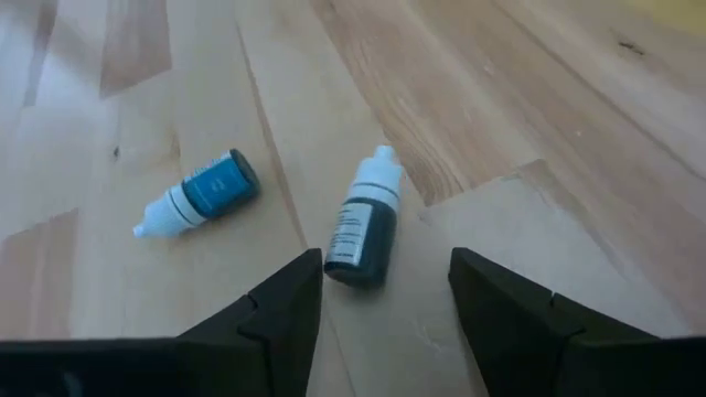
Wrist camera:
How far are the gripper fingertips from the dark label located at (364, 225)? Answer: Around 14 mm.
